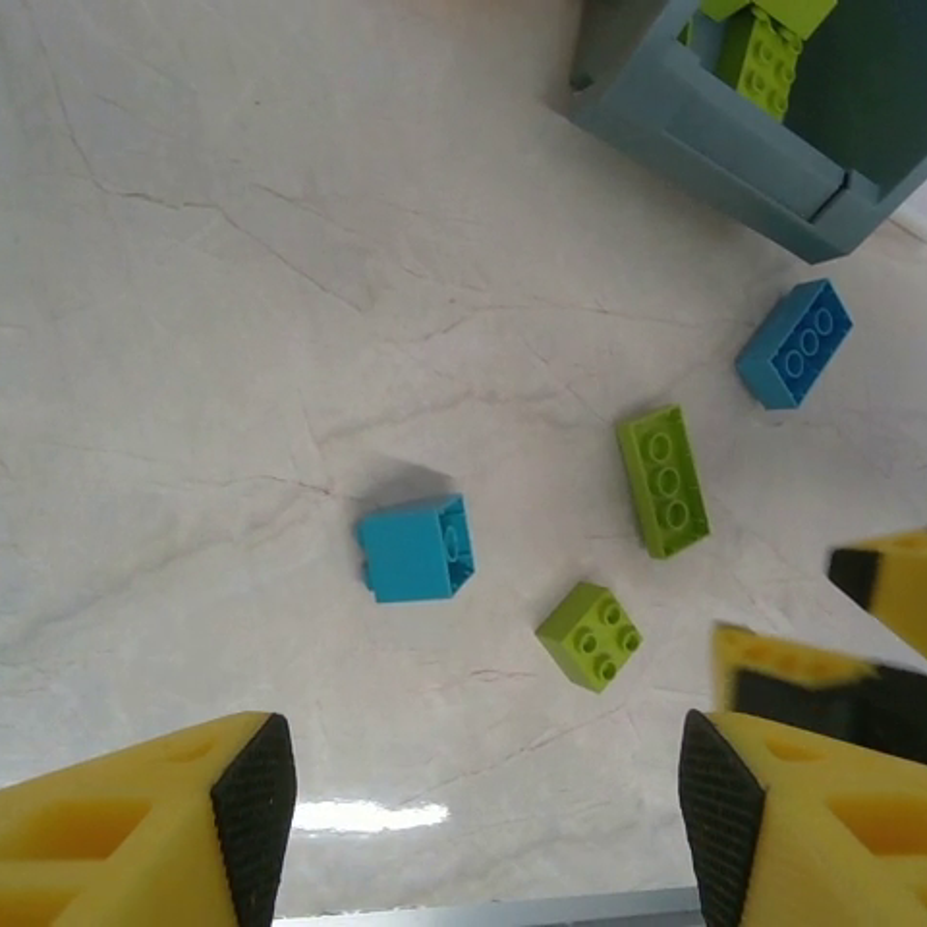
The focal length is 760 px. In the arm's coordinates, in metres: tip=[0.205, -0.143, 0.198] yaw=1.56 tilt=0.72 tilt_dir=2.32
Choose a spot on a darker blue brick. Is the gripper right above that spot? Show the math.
Darker blue brick: at (794, 342)
Spot straight below the gripper: (182, 584)
Offset right in the picture ≈ 0.277 m
Offset up in the picture ≈ 0.100 m
Picture right, in the arm's axes = (cos(yaw), sin(yaw)) = (cos(1.56), sin(1.56)) = (0.011, 1.000)
Picture up, in the arm's axes = (-sin(yaw), cos(yaw)) = (-1.000, 0.011)
Move = offset right × picture right + offset up × picture up = 0.277 × (0.011, 1.000) + 0.100 × (-1.000, 0.011) = (-0.097, 0.278) m
New position = tip + move = (0.205, -0.143) + (-0.097, 0.278) = (0.108, 0.135) m
Distance to move = √((-0.097)² + 0.278²) = 0.294 m
Lined up (within 0.02 m)? 0.294 ≥ 0.02, so no
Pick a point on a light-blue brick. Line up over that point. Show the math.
Light-blue brick: at (414, 549)
Spot straight below the gripper: (182, 584)
Offset right in the picture ≈ 0.071 m
Offset up in the picture ≈ 0.010 m
Picture right, in the arm's axes = (cos(yaw), sin(yaw)) = (cos(1.56), sin(1.56)) = (0.011, 1.000)
Picture up, in the arm's axes = (-sin(yaw), cos(yaw)) = (-1.000, 0.011)
Move = offset right × picture right + offset up × picture up = 0.071 × (0.011, 1.000) + 0.010 × (-1.000, 0.011) = (-0.009, 0.071) m
New position = tip + move = (0.205, -0.143) + (-0.009, 0.071) = (0.196, -0.072) m
Distance to move = √((-0.009)² + 0.071²) = 0.072 m
Lined up already (within 0.02 m)? 0.072 ≥ 0.02, so no
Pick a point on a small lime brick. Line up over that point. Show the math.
Small lime brick: at (589, 636)
Spot straight below the gripper: (182, 584)
Offset right in the picture ≈ 0.152 m
Offset up in the picture ≈ -0.029 m
Picture right, in the arm's axes = (cos(yaw), sin(yaw)) = (cos(1.56), sin(1.56)) = (0.011, 1.000)
Picture up, in the arm's axes = (-sin(yaw), cos(yaw)) = (-1.000, 0.011)
Move = offset right × picture right + offset up × picture up = 0.152 × (0.011, 1.000) + (-0.029) × (-1.000, 0.011) = (0.031, 0.152) m
New position = tip + move = (0.205, -0.143) + (0.031, 0.152) = (0.236, 0.009) m
Distance to move = √(0.031² + 0.152²) = 0.155 m
Lined up already (within 0.02 m)? 0.155 ≥ 0.02, so no
